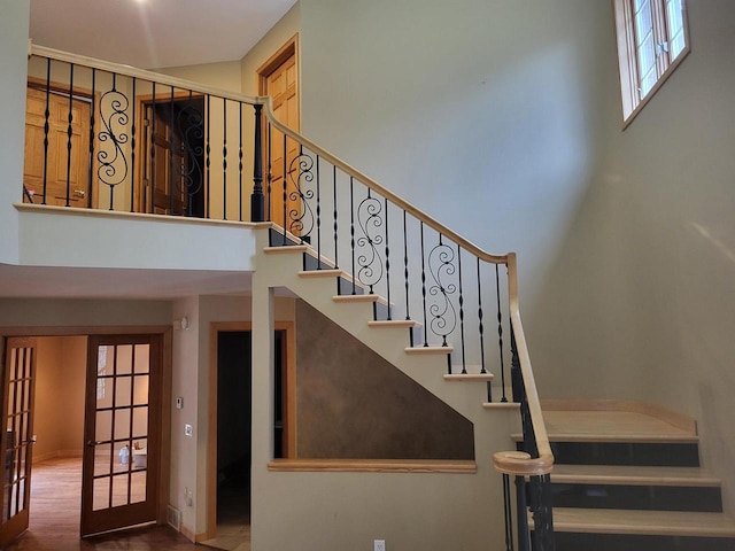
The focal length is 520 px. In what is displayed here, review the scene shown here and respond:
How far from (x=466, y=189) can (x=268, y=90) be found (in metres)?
2.65

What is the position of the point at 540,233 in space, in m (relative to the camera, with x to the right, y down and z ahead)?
(1.52, -0.37, 4.55)

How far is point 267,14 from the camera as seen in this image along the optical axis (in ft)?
17.5

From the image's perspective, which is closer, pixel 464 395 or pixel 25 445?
pixel 464 395

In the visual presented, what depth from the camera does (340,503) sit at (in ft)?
11.3

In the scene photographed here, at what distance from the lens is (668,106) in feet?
11.0

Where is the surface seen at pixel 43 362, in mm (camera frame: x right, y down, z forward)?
(-5361, 1433, 8531)

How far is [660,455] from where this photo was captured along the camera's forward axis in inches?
124

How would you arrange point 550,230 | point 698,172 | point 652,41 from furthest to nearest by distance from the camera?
point 550,230 → point 652,41 → point 698,172

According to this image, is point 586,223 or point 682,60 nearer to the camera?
point 682,60

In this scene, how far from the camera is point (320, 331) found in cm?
493

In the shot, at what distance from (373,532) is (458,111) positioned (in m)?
3.60

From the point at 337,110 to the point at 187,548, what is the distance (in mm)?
4388

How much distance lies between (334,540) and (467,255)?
101 inches

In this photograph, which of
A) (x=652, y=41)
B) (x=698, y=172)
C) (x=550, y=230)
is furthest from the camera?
(x=550, y=230)

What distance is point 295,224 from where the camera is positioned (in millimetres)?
5109

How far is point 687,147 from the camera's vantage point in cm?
311

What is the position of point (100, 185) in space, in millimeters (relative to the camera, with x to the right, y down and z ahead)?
(-3053, -1031, 5902)

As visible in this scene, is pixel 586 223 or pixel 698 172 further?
pixel 586 223

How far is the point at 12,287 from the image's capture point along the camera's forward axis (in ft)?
13.2

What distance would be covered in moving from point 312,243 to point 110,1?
10.1 ft

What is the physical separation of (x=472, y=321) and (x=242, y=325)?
235cm

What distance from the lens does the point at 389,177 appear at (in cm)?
489
